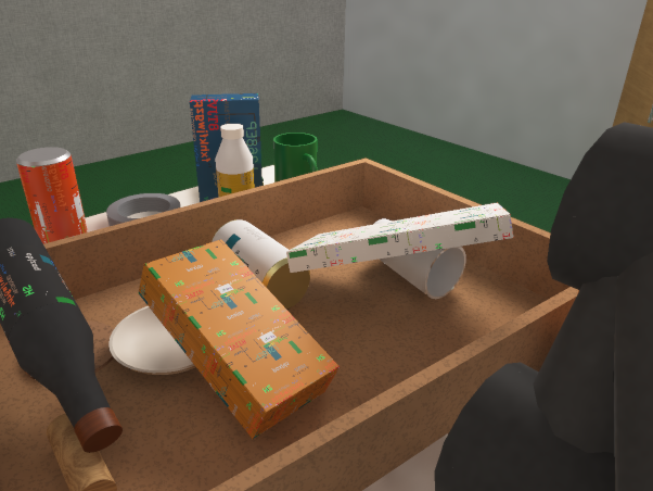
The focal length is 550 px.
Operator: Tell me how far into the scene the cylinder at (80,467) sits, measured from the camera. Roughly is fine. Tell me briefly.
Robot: About 15 in.
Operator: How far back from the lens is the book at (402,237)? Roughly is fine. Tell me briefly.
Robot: Maybe 20 in.
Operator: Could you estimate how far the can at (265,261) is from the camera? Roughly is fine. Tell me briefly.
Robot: About 23 in.
